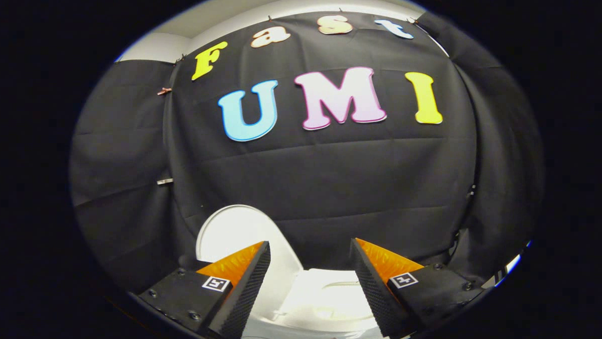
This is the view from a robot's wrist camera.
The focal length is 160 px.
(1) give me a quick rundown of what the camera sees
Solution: A fisheye view looks past two gripper fingers with orange parts and small square markers. Behind them, colorful letters are fixed to a black cloth backdrop. A white object with a rounded, upright part sits low in the view between and behind the fingers.
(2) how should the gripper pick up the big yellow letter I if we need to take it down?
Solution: Gently, by its edges.
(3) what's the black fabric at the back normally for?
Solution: Plain backdrop, hiding the background.
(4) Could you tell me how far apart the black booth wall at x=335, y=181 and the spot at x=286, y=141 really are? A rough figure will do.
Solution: 30cm
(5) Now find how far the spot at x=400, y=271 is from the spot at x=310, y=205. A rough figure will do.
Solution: 72cm
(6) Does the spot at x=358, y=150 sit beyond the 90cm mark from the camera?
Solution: nope
